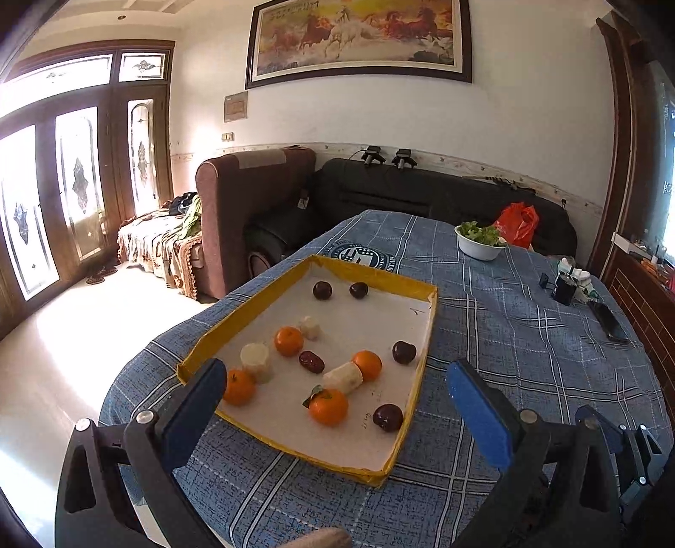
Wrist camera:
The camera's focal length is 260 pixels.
Of the leafy orange @ (329, 406) and the shallow yellow-rimmed tray @ (372, 271), which has the smaller depth? Use a full sentence.
=> Depth-wise, of the leafy orange @ (329, 406) and the shallow yellow-rimmed tray @ (372, 271), the nearer is the leafy orange.
What's the camera's distance to the blue plaid cloth @ (529, 345) in inches? Use a full sentence.
=> The blue plaid cloth @ (529, 345) is at a depth of 12.7 inches.
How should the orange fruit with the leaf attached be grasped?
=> It should be held gently around its sides, with only light pressure, so that the skin is not bruised and the leaf is not torn off.
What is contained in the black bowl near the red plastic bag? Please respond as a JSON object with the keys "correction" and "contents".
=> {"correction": "The bowl is white, not black.", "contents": "leafy greens"}
depth of the wrinkled red date @ (311, 361) relative to the surface at (415, 496), how much more
In inches, please. Use a full sentence.
=> Relative to the surface at (415, 496), the wrinkled red date @ (311, 361) is further back by 4.9 inches.
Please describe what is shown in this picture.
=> The picture shows a sunlit living room in which a shallow tray of assorted fruit and pale cut pieces rests on a cloth-covered table, with sofas and a framed picture of horses behind it.
I want to know how far the blue plaid cloth @ (529, 345) is from the surface at (178, 170). In inches, please. Use a full sentence.
=> The blue plaid cloth @ (529, 345) and the surface at (178, 170) sit about 137.9 inches from each other.
